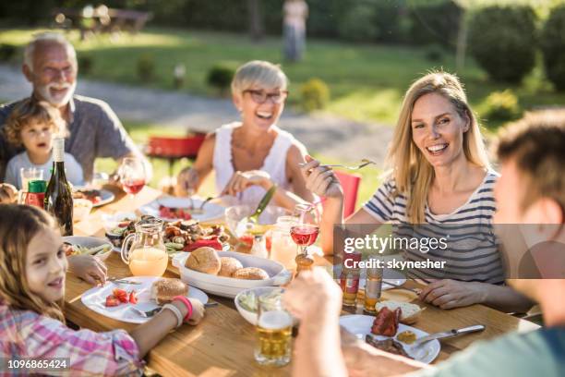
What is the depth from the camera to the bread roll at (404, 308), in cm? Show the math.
Edge pixels: (377, 303), (416, 320)
Real size parallel to the image plane ≈ 15.8 cm
Size in the image = sqrt((416 - 377)^2 + (320 - 303)^2) = 43 px
Focal length ≈ 650 px
Depth = focal length * real size / size in the image = 650 * 15.8 / 43 = 238.8 cm
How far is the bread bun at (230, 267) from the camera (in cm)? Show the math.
Edge pixels: (220, 267), (243, 267)
Real size parallel to the image plane ≈ 9.1 cm
Size in the image = 243 - 220 = 23 px
Depth = focal length * real size / size in the image = 650 * 9.1 / 23 = 257.2 cm
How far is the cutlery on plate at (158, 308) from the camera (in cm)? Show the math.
Edge pixels: (134, 313), (217, 305)
Real size parallel to the image plane ≈ 29.7 cm
Size in the image = sqrt((217 - 134)^2 + (313 - 305)^2) = 83 px
Depth = focal length * real size / size in the image = 650 * 29.7 / 83 = 232.6 cm
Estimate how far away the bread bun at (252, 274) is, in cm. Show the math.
Edge pixels: (232, 274), (268, 276)
Real size parallel to the image plane ≈ 14.3 cm
Size in the image = sqrt((268 - 232)^2 + (276 - 274)^2) = 36 px
Depth = focal length * real size / size in the image = 650 * 14.3 / 36 = 258.2 cm
